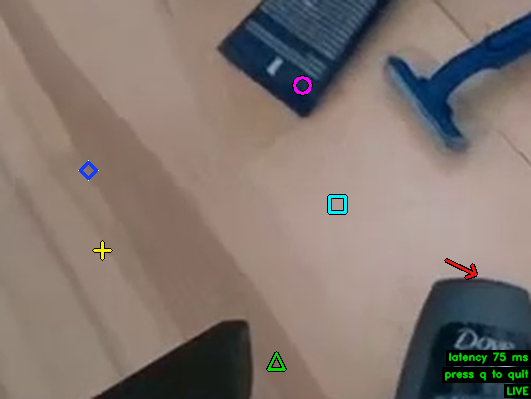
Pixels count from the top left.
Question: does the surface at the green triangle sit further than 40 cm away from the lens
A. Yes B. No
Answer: B.

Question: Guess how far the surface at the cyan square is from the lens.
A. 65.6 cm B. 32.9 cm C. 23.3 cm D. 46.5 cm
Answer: C.

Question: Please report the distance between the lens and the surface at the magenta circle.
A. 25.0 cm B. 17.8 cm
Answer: A.

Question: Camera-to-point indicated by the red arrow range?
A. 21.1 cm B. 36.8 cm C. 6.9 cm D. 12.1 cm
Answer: A.

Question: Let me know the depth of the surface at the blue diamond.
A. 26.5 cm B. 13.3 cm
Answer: A.

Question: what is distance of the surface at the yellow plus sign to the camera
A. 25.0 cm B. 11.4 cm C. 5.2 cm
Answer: A.

